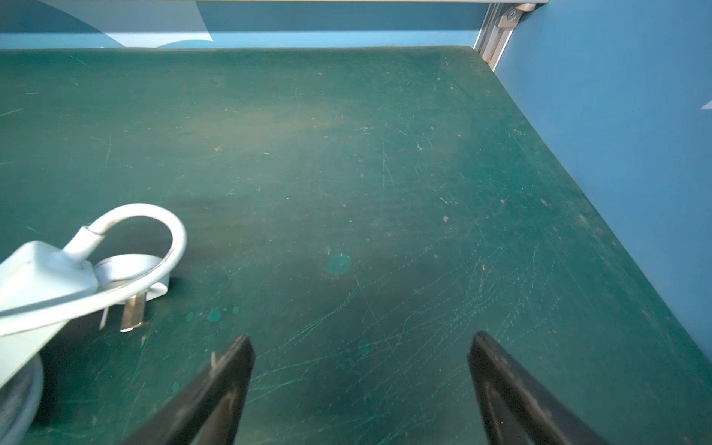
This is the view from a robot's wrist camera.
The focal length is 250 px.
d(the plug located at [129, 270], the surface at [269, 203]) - 9.9 cm
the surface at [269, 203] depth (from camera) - 21.7 cm
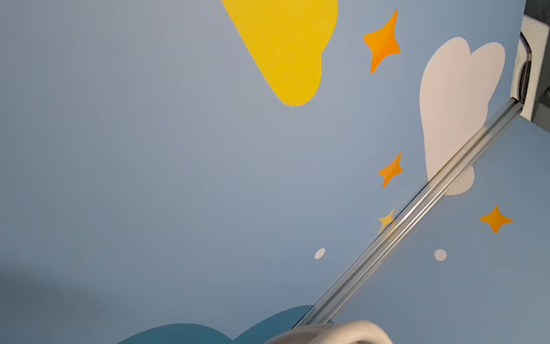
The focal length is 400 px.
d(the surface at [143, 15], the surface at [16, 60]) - 8.9 cm
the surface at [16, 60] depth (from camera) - 31.0 cm
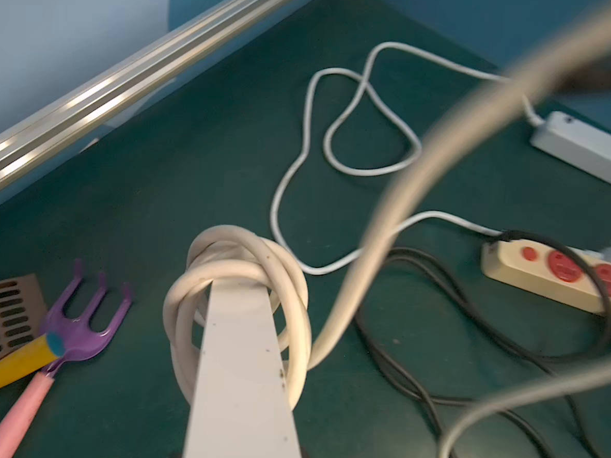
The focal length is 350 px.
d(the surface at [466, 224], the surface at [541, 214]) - 10.1 cm
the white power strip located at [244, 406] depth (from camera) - 7.3 cm
